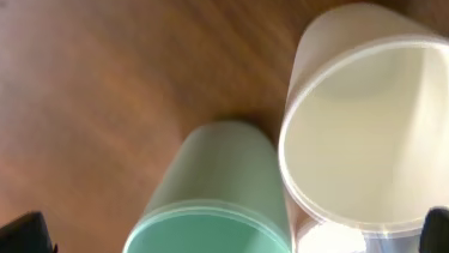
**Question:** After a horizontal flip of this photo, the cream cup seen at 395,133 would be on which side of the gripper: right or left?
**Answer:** Left

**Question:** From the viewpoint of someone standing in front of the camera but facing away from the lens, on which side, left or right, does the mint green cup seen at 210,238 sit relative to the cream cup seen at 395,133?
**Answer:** Left

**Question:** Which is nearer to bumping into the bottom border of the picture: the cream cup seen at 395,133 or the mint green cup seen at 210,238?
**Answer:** The mint green cup

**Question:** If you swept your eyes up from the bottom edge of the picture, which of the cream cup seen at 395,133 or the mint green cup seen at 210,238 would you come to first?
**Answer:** The mint green cup

